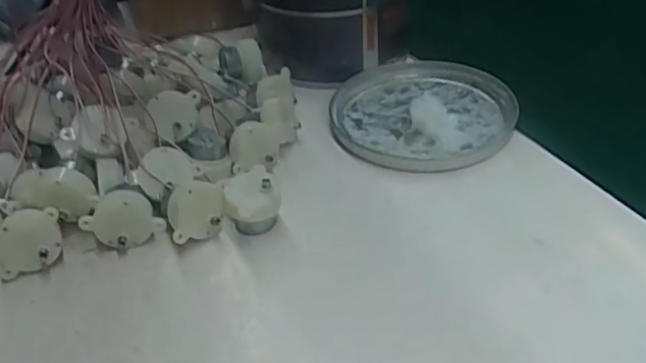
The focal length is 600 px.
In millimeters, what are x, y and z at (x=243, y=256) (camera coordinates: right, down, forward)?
(-45, 42, 336)

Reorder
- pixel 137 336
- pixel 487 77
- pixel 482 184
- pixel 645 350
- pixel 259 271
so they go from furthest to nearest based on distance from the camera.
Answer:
pixel 487 77 > pixel 482 184 > pixel 259 271 > pixel 137 336 > pixel 645 350

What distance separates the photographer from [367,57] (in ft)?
1.56

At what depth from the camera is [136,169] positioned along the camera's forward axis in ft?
1.12

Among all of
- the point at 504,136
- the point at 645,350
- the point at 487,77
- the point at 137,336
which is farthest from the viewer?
the point at 487,77

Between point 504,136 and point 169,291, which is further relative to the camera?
point 504,136

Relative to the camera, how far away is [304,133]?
411 mm

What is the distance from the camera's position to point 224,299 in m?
0.31

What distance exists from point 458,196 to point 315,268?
0.10 m

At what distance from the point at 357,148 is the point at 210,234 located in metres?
0.12

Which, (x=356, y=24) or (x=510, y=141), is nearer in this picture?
(x=510, y=141)

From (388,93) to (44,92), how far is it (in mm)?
240

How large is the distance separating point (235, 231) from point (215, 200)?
21mm

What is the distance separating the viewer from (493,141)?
40.2 centimetres

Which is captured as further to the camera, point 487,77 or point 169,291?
point 487,77

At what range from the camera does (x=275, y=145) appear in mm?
389

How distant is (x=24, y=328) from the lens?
0.30 meters

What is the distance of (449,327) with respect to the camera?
0.30 m

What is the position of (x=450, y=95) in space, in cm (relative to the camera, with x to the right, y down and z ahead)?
(9.8, -6.6, 45.5)

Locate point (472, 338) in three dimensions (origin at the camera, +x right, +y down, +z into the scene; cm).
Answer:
(7.2, 7.6, 28.8)

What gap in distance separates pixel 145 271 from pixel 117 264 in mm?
17

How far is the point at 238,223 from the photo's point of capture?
0.34 meters

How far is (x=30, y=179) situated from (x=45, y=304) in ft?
0.26
